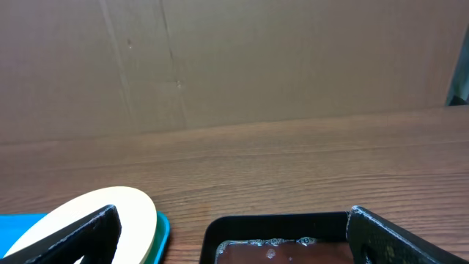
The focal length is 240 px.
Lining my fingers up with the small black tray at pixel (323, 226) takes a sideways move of 0.10 metres to the right.
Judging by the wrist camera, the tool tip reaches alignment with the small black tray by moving down.
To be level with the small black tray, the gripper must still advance 0.13 metres.
